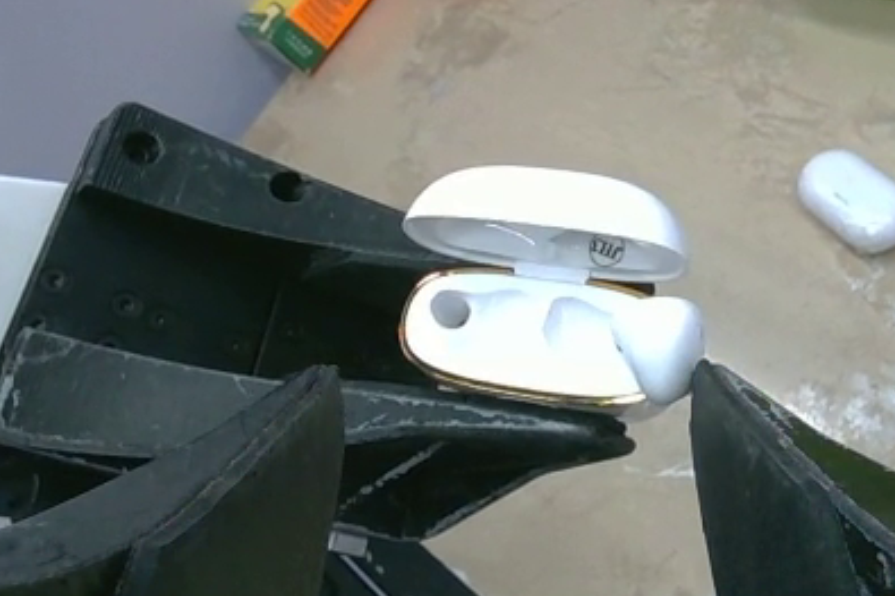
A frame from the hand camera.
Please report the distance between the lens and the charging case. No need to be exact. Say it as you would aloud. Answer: sixteen centimetres
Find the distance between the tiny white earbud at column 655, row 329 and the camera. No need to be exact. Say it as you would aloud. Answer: fifteen centimetres
